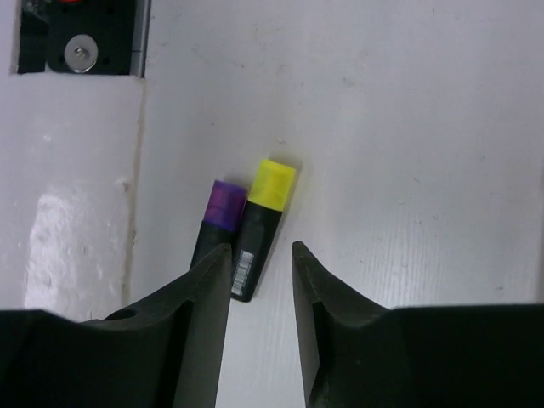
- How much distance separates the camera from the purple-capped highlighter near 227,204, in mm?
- 242 mm
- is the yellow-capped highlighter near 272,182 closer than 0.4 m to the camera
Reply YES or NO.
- YES
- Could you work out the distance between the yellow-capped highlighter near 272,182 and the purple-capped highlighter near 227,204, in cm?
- 3.6 cm
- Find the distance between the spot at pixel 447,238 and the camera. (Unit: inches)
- 9.1 in
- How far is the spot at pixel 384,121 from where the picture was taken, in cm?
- 23.6 cm
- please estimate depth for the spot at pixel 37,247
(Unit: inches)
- 11.0 in
